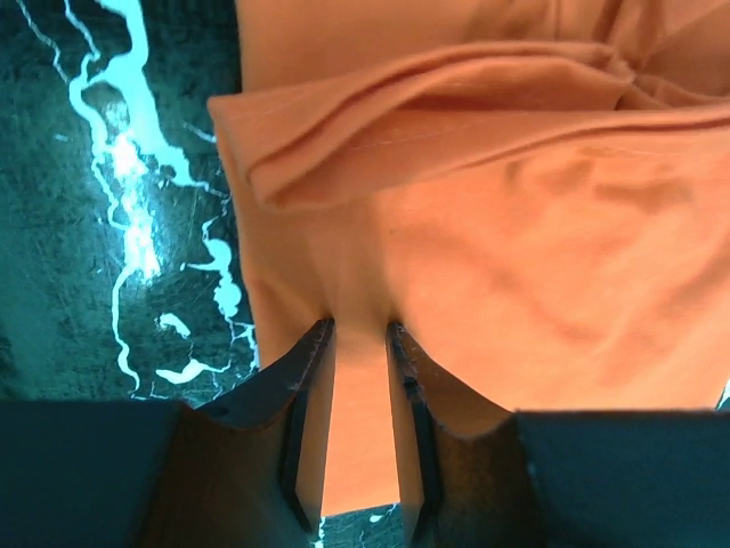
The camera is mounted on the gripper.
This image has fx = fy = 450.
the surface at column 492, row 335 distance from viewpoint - 6.2 inches
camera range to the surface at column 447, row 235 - 5.4 inches
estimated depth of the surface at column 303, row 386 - 3.6 inches
